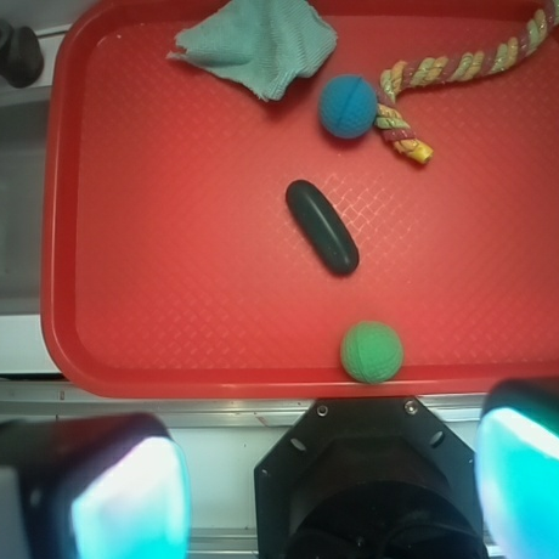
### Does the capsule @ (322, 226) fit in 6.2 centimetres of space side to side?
Yes

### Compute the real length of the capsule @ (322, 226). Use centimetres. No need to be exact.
It comes to about 7 centimetres.

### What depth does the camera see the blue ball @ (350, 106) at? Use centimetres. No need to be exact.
It's 26 centimetres away.

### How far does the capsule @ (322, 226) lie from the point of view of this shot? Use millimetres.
The capsule @ (322, 226) sits about 265 millimetres away.

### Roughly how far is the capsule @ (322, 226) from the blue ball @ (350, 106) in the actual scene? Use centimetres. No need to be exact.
Straight line: 8 centimetres.

